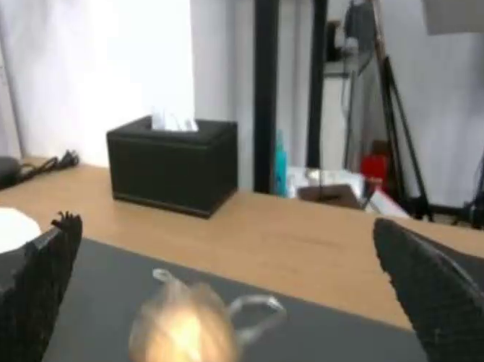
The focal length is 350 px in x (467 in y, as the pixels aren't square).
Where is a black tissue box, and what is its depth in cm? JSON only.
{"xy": [183, 171], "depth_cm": 56.4}
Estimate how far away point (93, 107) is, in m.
0.79
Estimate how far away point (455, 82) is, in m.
2.24
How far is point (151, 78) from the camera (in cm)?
69.0
